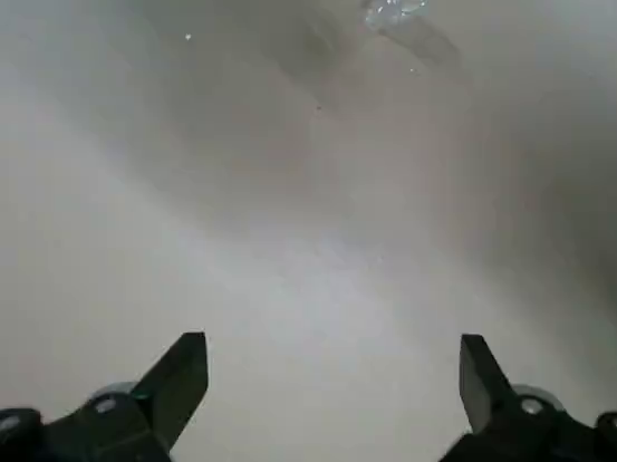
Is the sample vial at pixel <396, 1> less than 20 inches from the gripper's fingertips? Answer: yes
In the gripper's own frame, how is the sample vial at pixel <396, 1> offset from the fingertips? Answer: 1.4 inches right, 7.3 inches up and 8.5 inches forward
